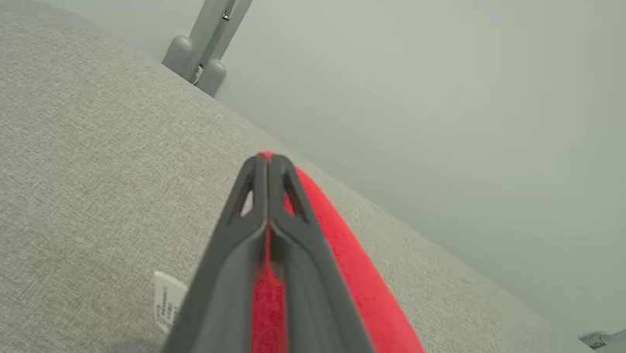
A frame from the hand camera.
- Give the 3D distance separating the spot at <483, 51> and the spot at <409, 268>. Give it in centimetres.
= 33
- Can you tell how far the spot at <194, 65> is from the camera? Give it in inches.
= 24
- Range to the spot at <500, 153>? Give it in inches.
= 24
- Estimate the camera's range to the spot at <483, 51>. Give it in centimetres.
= 54
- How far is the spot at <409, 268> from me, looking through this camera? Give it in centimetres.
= 37
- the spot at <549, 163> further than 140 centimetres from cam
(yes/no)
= no
